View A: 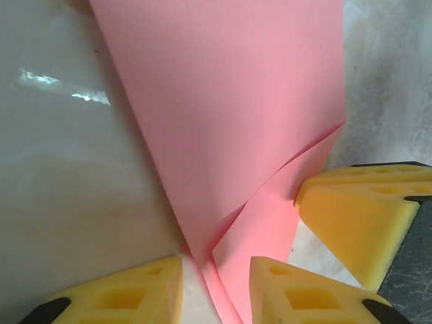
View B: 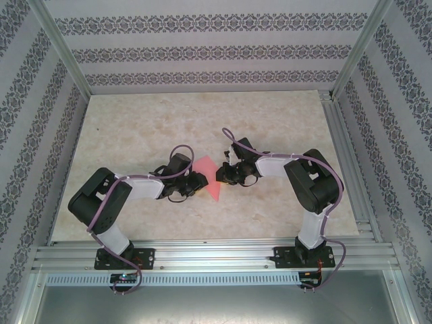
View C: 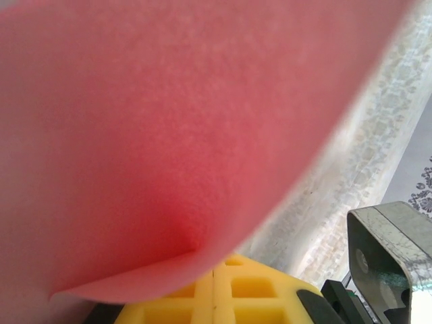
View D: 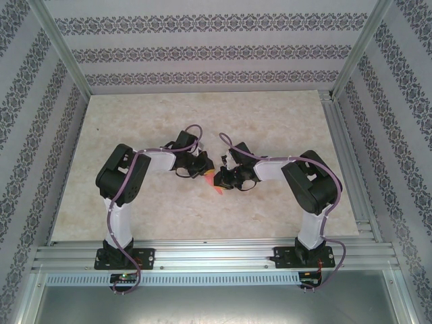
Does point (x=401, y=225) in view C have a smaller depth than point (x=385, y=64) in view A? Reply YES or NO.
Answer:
YES
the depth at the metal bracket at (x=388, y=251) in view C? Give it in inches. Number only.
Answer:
3.3
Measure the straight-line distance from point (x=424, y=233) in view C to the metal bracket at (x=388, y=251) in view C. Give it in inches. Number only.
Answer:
0.6
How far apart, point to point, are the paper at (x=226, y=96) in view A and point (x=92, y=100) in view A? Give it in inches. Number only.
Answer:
1.5
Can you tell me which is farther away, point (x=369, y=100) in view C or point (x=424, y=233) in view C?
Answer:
point (x=369, y=100) in view C
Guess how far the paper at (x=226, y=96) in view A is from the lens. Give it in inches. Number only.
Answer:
3.3
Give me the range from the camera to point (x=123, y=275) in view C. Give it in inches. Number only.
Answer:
2.7
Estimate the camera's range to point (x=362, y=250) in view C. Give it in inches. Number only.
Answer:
4.1
